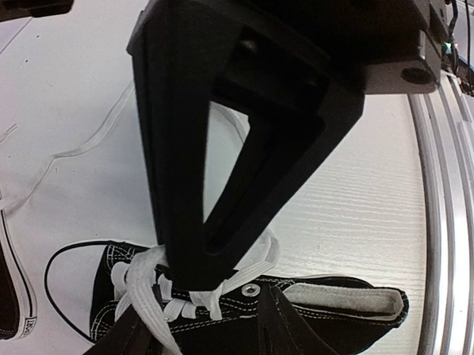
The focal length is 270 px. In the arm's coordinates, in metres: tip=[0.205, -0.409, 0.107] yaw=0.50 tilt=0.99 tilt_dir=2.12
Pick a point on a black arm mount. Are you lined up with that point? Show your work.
Black arm mount: at (289, 50)
Where the gripper would land if lowered vertically: (214, 296)
Gap right in the picture ≈ 0.023 m
Gap up in the picture ≈ 0.048 m
Picture right, in the arm's axes = (cos(yaw), sin(yaw)) = (cos(0.50), sin(0.50)) = (0.878, 0.479)
Picture up, in the arm's axes = (-sin(yaw), cos(yaw)) = (-0.479, 0.878)
Move = gap right · picture right + gap up · picture up = 0.023 · (0.878, 0.479) + 0.048 · (-0.479, 0.878) = (-0.003, 0.053) m
Target = tip + move = (0.205, -0.409) + (-0.003, 0.053) = (0.202, -0.356) m
Distance to move = √((-0.003)² + 0.053²) = 0.053 m
Lined up (within 0.02 m)? 0.053 ≥ 0.02, so no
